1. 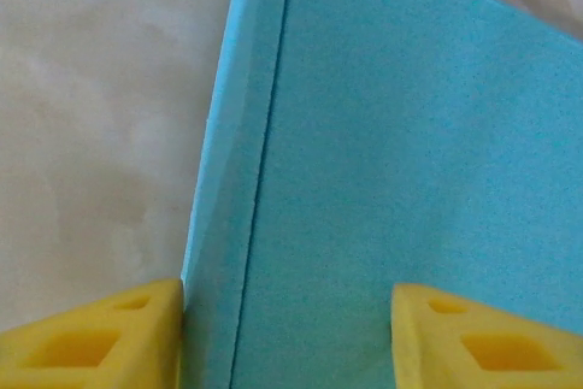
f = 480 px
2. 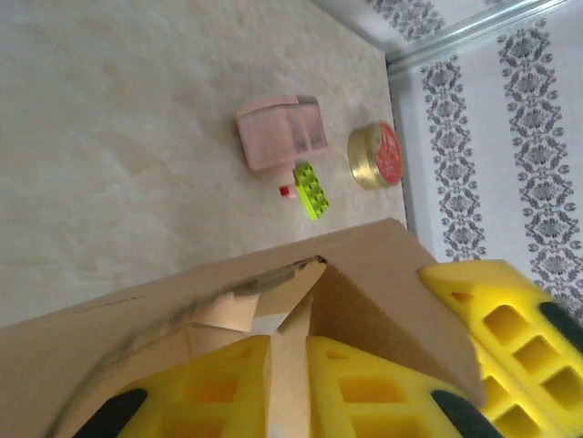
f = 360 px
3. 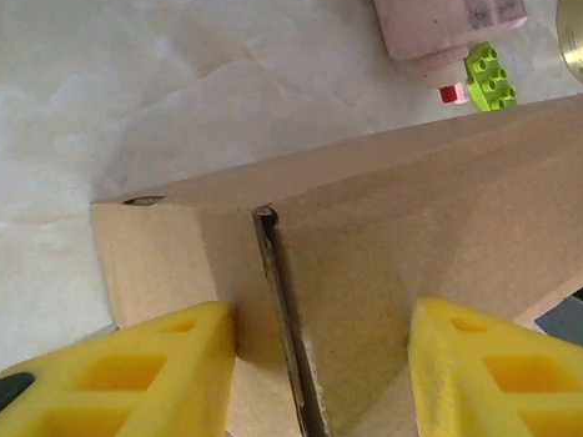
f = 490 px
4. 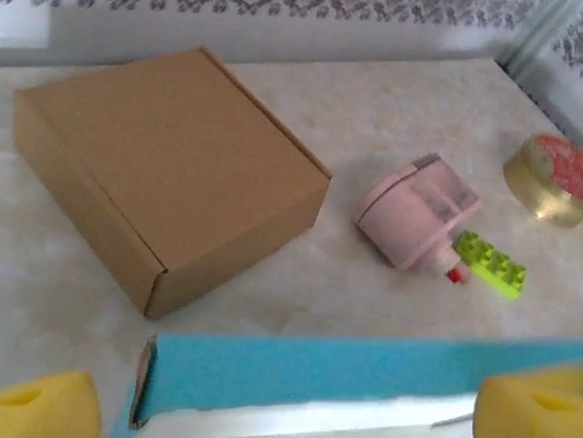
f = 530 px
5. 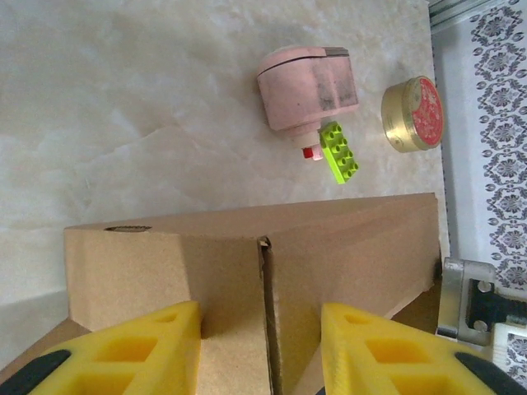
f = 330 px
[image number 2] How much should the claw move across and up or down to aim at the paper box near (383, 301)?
2.3cm to the right, then 1.6cm up
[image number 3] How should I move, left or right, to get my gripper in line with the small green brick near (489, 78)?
Right
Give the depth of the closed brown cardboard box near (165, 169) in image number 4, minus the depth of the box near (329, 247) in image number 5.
22.6cm
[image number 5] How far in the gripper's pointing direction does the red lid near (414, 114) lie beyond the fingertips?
Around 34.8cm
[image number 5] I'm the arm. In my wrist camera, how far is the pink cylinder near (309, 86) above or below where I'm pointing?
3.9cm up
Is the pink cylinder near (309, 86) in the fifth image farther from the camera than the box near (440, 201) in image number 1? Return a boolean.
True
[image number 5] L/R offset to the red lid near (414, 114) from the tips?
19.6cm to the right
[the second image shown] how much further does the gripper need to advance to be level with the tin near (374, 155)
Around 41.7cm
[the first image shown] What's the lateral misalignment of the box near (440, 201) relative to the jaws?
3.6cm to the right
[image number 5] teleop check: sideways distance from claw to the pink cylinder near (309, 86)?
4.0cm to the right
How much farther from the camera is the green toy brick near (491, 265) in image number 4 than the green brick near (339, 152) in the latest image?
8.9cm
